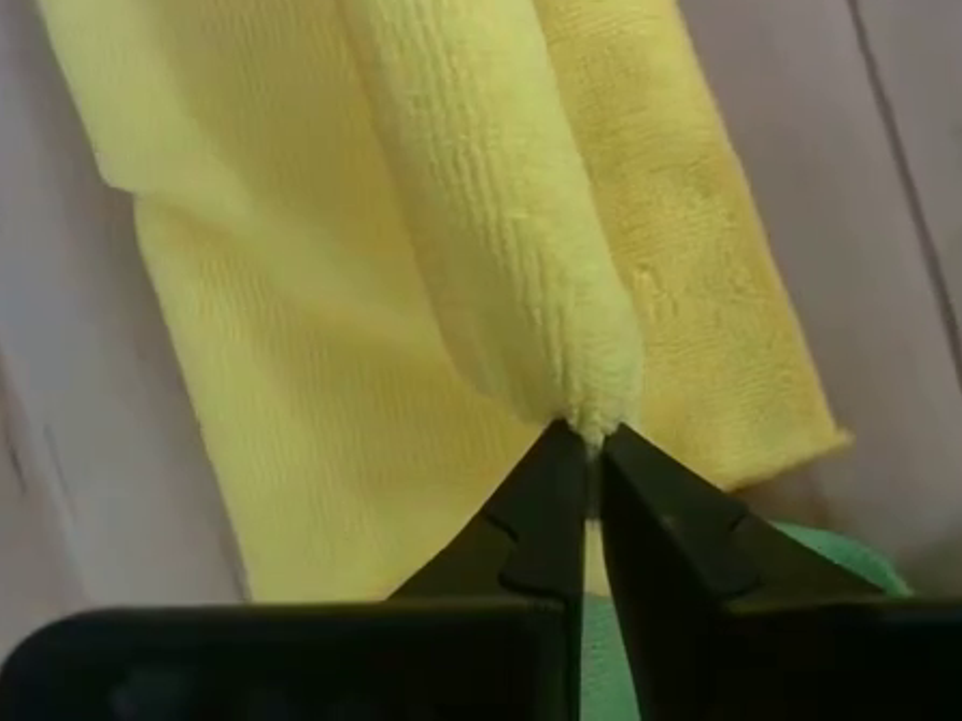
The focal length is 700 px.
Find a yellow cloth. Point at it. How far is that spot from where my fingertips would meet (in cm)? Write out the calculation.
Where the fingertips would meet: at (607, 453), depth ~ 10.9 cm
Yellow cloth: at (319, 74), depth ~ 16.0 cm
Ahead = object depth - fingertip depth = 16.0 - 10.9 = 5.1 cm
Right of the fingertips ~ -6.1 cm
Down from the fingertips ~ -7.8 cm
Distance = sqrt(ahead**2 + right**2 + down**2) = sqrt(5.1**2 + (-6.1)**2 + (-7.8)**2) = 11.1 cm
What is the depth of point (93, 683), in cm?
3.4
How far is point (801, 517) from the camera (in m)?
0.16
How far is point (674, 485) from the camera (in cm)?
8.1
